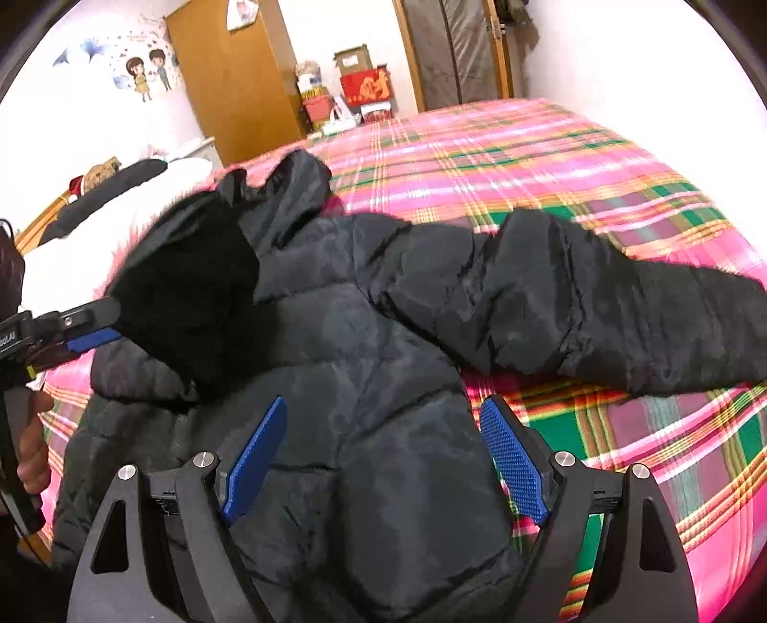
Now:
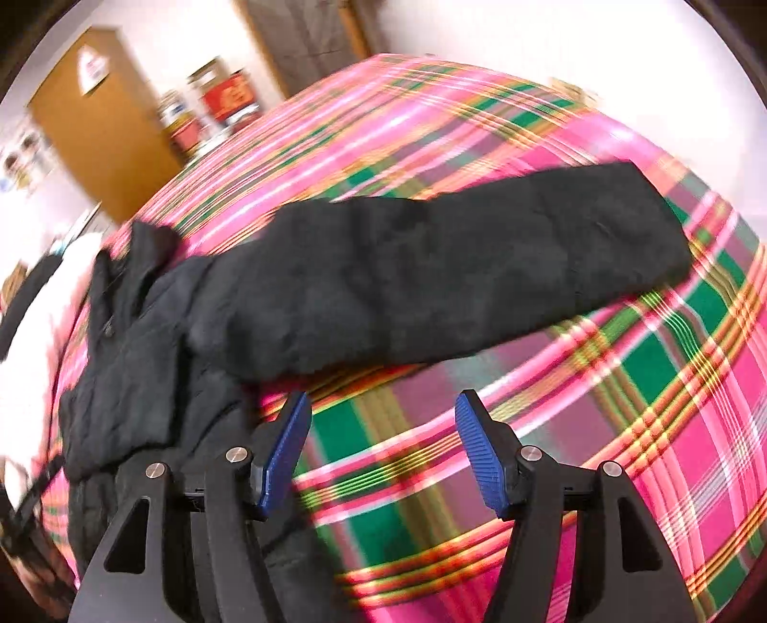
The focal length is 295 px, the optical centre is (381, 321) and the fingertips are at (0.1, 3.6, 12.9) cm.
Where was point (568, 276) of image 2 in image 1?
[724, 355]
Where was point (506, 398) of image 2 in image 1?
[677, 438]
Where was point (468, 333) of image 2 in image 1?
[668, 379]
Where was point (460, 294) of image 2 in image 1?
[664, 345]
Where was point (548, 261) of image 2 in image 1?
[718, 340]
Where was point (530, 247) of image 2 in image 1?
[708, 325]
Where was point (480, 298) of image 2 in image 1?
[679, 353]
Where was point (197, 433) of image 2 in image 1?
[401, 399]
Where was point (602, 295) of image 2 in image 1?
[736, 378]
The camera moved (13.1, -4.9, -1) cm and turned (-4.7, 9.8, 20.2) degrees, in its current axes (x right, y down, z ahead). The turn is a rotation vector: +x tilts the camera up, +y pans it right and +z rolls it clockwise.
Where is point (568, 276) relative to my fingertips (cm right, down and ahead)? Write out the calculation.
Match in image 1: (724, 355)
Lens distortion: too large to triangulate
Depth ≈ 16.7 cm
Right of the camera ≈ 12.5 cm
Down from the camera ≈ -3.0 cm
Offset = (right, down, depth) − fingertips = (12.5, -3.0, 16.7) − (0.1, 3.6, 12.9) = (12.4, -6.6, 3.8) cm
Between the fingers? no
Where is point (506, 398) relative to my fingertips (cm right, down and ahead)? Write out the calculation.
Match in image 1: (677, 438)
Lens distortion: too large to triangulate
Depth ≈ 16.2 cm
Right of the camera ≈ 7.6 cm
Down from the camera ≈ 4.6 cm
Offset = (right, down, depth) − fingertips = (7.6, 4.6, 16.2) − (0.1, 3.6, 12.9) = (7.5, 1.0, 3.3) cm
Between the fingers? no
